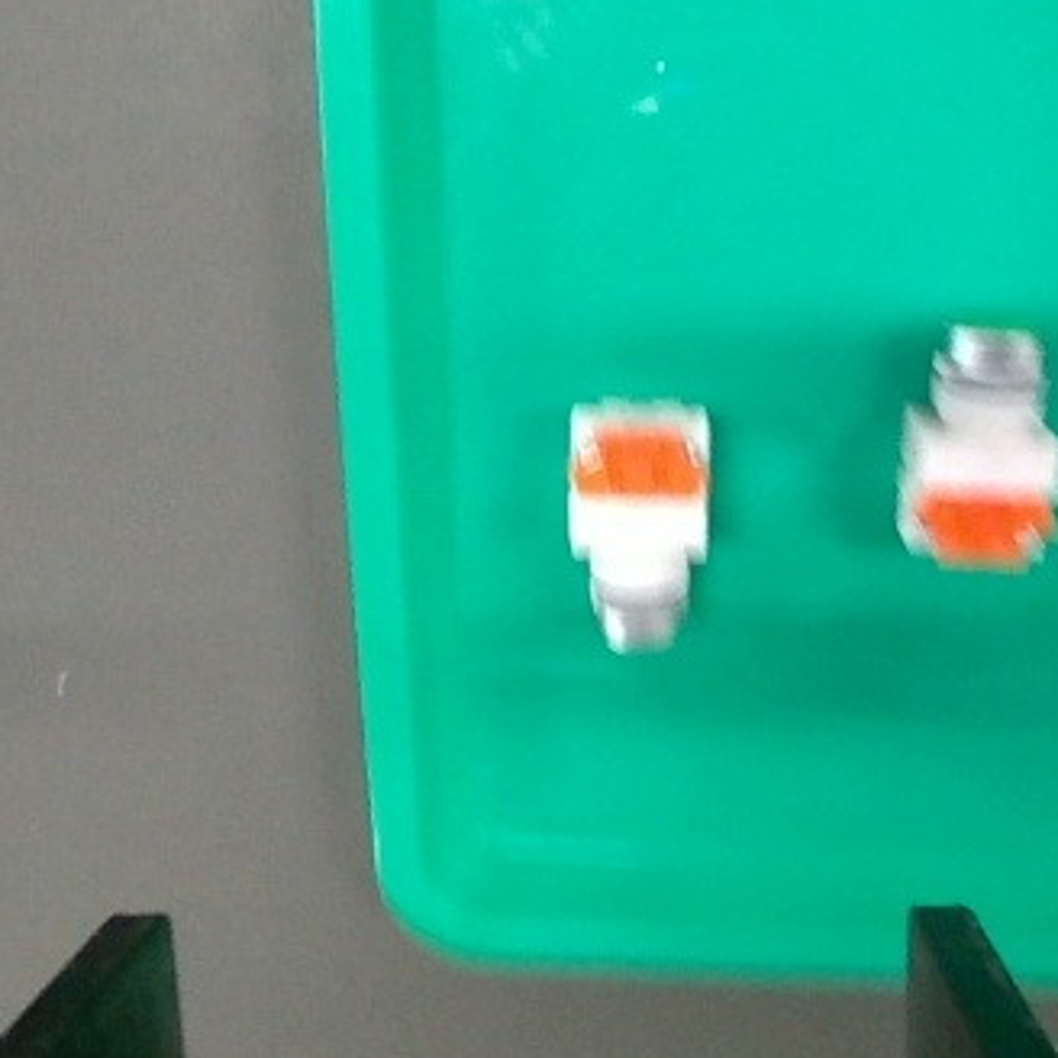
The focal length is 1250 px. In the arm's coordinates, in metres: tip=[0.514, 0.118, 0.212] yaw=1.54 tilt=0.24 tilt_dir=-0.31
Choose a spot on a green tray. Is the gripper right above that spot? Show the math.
Green tray: at (443, 801)
Going straight down, the gripper lands at: (633, 534)
Offset right in the picture ≈ -0.060 m
Offset up in the picture ≈ -0.092 m
Picture right, in the arm's axes = (cos(yaw), sin(yaw)) = (cos(1.54), sin(1.54)) = (0.031, 1.000)
Picture up, in the arm's axes = (-sin(yaw), cos(yaw)) = (-1.000, 0.031)
Move = offset right × picture right + offset up × picture up = -0.060 × (0.031, 1.000) + (-0.092) × (-1.000, 0.031) = (0.090, -0.063) m
New position = tip + move = (0.514, 0.118) + (0.090, -0.063) = (0.604, 0.055) m
Distance to move = √(0.090² + (-0.063)²) = 0.110 m
Lined up (within 0.02 m)? 0.110 ≥ 0.02, so no
